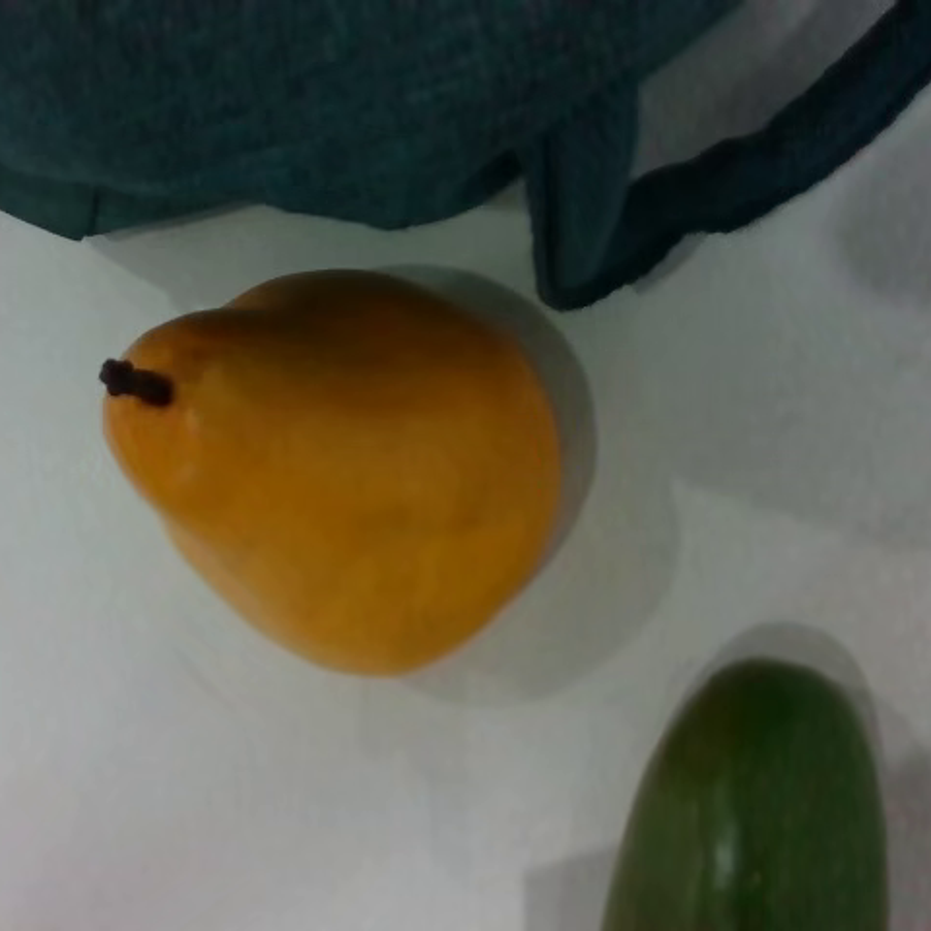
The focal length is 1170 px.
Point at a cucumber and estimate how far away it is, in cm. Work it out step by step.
Location: (759, 815)
Endpoints: (639, 795), (879, 795)
Size in pixels = 879 - 639 = 240 px
Real size: about 4.0 cm
Distance = focal length * real size / size in pixels = 1170 * 4.0 / 240 = 19.5 cm
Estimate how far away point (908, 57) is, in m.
0.215
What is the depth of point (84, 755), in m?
0.260
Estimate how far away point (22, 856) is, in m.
0.260
